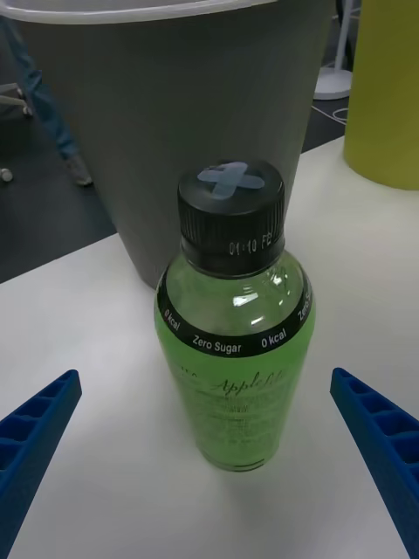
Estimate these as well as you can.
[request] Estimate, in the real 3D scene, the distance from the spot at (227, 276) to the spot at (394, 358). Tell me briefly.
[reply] About 234 millimeters, straight-line.
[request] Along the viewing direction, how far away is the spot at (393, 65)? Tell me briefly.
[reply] It's roughly 333 millimeters from the lens.
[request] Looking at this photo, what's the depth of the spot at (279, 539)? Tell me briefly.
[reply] Somewhere near 203 millimeters.
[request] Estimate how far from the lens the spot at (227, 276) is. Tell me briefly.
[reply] Roughly 99 millimeters from the viewpoint.
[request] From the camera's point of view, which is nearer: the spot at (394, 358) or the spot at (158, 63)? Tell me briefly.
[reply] The spot at (158, 63), by the look of it.
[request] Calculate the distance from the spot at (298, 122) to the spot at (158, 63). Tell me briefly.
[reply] approx 107 millimeters
